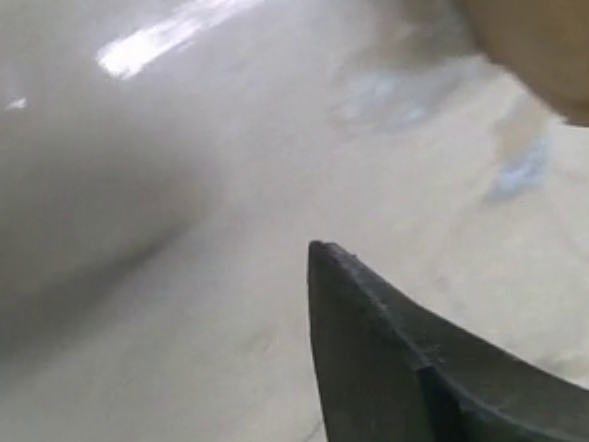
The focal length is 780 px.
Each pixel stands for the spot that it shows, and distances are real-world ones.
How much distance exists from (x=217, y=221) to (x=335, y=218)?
3.2 centimetres

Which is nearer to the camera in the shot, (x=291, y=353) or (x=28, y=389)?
(x=28, y=389)

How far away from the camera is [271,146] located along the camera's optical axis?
179mm

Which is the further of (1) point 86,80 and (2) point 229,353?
(2) point 229,353

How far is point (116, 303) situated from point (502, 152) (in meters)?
0.109

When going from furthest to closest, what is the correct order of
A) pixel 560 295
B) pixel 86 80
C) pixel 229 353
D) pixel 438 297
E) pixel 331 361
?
1. pixel 560 295
2. pixel 438 297
3. pixel 229 353
4. pixel 86 80
5. pixel 331 361

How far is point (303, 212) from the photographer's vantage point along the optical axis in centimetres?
19.0

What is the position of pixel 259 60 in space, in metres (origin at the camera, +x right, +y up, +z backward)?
(-0.008, 0.035, -0.169)

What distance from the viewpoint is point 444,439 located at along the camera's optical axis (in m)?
0.080

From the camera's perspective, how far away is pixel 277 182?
0.183 m

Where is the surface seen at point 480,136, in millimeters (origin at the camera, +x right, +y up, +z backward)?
(48, 22, -209)

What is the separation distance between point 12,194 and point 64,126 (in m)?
0.017

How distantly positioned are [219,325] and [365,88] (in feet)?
0.218

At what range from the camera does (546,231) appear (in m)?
0.234

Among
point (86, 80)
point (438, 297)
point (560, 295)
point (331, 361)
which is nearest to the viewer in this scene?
point (331, 361)

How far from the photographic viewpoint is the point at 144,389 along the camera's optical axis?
186 mm

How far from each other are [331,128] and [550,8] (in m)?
0.054

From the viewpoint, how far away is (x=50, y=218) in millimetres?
159

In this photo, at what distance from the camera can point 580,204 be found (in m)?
0.236

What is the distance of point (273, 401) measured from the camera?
0.207m

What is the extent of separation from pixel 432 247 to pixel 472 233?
1.3 cm

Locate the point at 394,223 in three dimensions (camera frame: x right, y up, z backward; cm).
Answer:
(2.5, 0.0, -20.5)

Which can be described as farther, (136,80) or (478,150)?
(478,150)
